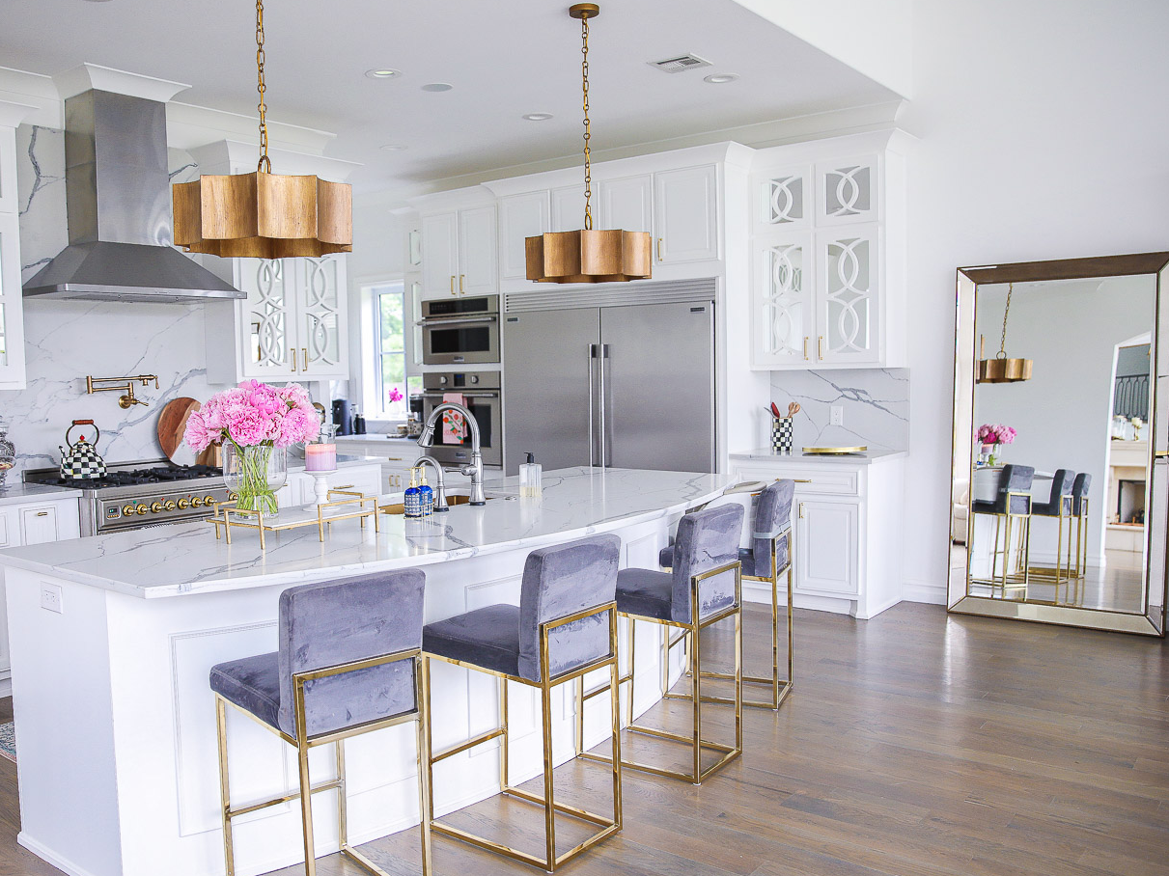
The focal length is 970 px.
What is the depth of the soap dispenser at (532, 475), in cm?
382.4
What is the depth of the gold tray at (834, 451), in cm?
531.6
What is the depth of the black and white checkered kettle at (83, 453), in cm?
471.5
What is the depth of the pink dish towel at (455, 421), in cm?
653.1
